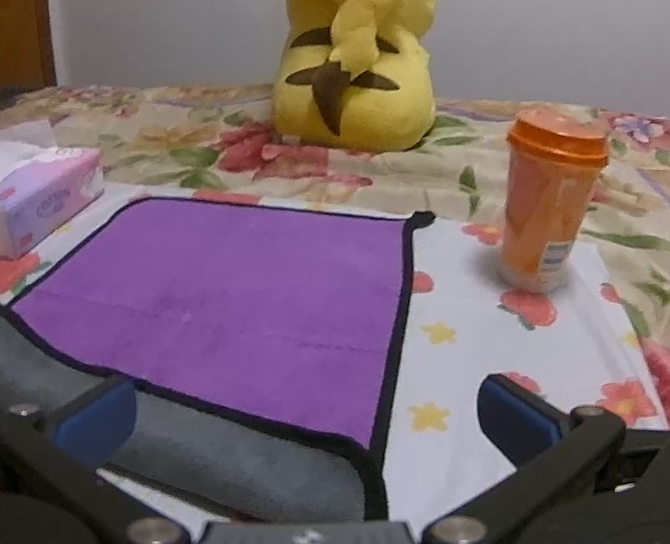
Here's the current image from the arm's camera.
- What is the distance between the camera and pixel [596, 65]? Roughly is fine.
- About 1473 millimeters.
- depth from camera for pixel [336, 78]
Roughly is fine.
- About 633 millimeters.
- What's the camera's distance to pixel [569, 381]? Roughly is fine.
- About 314 millimeters.
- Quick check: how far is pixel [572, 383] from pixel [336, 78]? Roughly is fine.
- About 479 millimeters.
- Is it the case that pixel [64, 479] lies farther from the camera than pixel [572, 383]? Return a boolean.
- False
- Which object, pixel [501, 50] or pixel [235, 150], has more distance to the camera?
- Pixel [501, 50].
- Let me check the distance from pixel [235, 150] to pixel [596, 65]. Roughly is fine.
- About 1383 millimeters.
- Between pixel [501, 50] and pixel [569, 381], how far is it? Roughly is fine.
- About 1496 millimeters.
